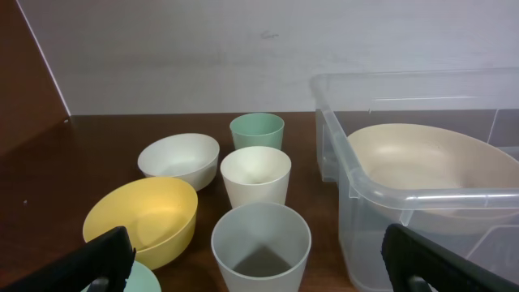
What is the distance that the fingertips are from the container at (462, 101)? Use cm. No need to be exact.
44 centimetres
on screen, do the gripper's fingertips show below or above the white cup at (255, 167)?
below
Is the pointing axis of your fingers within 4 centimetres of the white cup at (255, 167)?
no
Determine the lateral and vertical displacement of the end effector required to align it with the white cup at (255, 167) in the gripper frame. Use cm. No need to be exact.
left by 1 centimetre and down by 10 centimetres
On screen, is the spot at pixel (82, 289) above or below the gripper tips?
below
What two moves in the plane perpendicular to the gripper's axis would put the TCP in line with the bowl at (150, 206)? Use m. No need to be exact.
left by 0.14 metres, down by 0.15 metres
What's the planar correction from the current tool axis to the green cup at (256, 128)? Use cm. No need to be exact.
left by 1 centimetre; down by 8 centimetres
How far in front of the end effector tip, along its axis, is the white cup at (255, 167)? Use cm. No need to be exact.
22 centimetres
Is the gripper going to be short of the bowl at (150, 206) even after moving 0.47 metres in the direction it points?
no
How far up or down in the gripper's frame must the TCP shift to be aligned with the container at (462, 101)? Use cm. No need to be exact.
down by 4 centimetres
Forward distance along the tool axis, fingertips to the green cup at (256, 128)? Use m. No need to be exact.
0.31 metres
